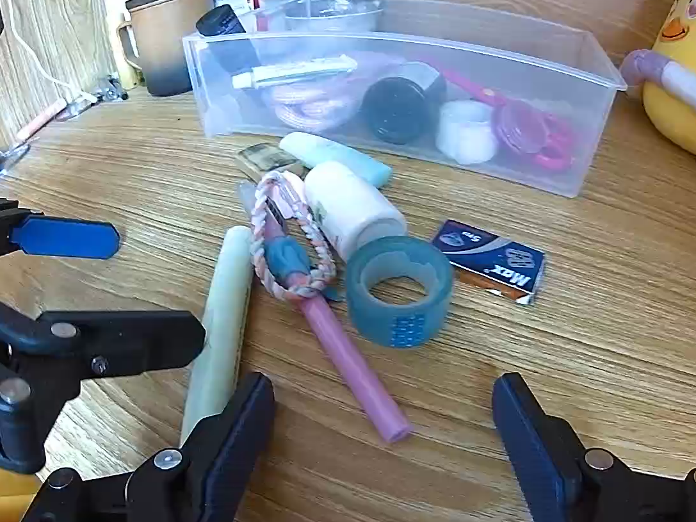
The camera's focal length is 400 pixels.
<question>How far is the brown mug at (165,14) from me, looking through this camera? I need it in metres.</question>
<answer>approx. 0.262 metres</answer>
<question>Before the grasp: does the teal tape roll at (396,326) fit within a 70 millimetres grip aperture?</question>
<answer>yes</answer>
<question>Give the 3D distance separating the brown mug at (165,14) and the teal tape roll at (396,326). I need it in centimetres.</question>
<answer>approx. 35.5 centimetres</answer>
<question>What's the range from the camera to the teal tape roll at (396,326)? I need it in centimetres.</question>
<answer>approx. 13.0 centimetres</answer>
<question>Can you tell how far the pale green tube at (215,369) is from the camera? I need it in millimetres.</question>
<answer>approx. 117 millimetres</answer>
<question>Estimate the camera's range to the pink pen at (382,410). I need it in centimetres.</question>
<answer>approx. 11.3 centimetres</answer>
